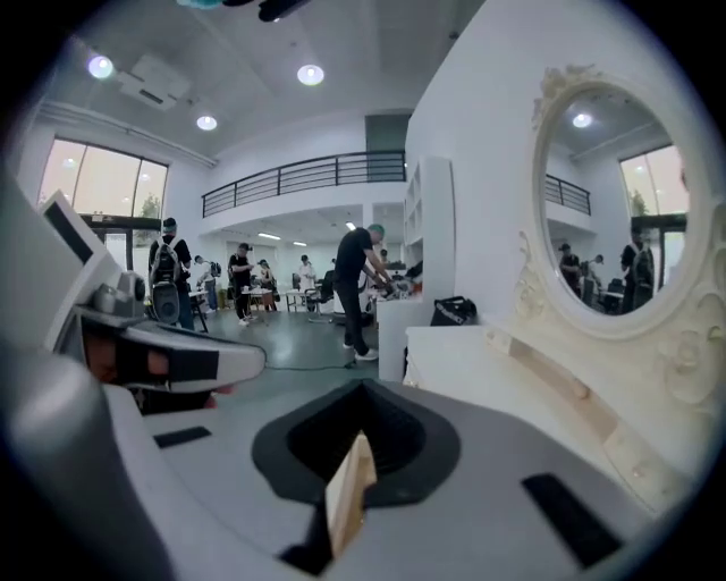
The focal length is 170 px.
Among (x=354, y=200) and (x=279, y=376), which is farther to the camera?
(x=354, y=200)

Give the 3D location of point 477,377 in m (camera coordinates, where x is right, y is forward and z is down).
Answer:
(0.293, 0.375, 0.220)

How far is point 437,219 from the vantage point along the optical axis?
45.73 inches

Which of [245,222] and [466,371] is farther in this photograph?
[245,222]

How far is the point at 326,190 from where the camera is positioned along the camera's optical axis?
128.82 inches

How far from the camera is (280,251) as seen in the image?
4.947 m

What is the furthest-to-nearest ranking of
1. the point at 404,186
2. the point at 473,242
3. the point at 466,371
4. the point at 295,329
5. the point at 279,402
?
the point at 404,186 → the point at 295,329 → the point at 279,402 → the point at 473,242 → the point at 466,371

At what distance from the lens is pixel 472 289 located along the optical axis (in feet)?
3.117

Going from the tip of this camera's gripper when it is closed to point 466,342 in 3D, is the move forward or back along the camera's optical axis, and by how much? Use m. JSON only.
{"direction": "forward", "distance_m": 0.467}

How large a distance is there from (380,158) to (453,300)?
141.60 inches

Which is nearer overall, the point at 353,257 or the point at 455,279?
the point at 455,279

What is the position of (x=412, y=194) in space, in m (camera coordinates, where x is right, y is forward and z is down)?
(0.475, 1.548, -0.990)

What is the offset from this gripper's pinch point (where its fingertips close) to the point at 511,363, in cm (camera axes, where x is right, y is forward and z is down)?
(44.3, 29.1, 15.8)

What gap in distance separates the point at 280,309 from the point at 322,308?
4.532 feet

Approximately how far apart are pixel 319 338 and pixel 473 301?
205.8 centimetres

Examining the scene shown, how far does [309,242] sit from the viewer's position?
491.0cm

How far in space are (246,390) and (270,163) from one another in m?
4.627

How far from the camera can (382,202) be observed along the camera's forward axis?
10.521 ft

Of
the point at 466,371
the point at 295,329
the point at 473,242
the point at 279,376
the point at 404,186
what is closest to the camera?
the point at 466,371

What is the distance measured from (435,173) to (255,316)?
13.042 feet

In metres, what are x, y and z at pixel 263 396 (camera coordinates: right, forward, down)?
(-0.854, 1.194, 0.874)

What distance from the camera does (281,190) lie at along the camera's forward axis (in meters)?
3.373

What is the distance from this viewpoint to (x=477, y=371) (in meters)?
0.397

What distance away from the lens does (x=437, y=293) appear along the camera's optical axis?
1243 mm

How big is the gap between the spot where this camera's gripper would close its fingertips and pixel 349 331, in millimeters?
1745

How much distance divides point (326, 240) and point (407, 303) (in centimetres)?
422.1

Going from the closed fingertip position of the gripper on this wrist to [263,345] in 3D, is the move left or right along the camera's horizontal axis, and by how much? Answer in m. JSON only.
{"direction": "left", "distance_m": 1.383}
